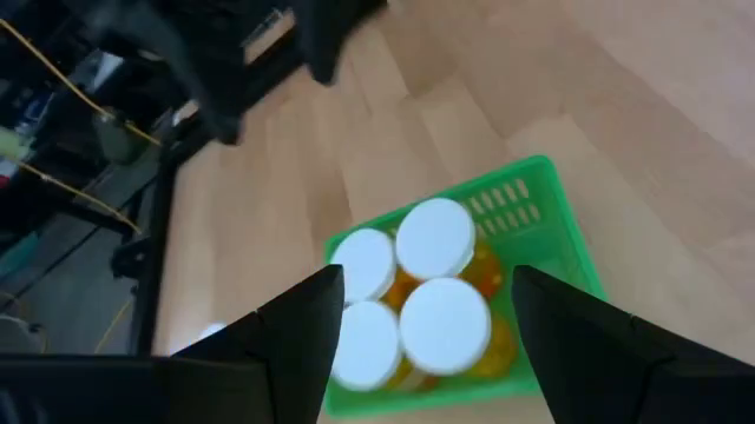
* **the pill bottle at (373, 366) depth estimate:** 192 mm
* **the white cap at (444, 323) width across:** 45 mm
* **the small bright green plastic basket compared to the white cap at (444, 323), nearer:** The white cap
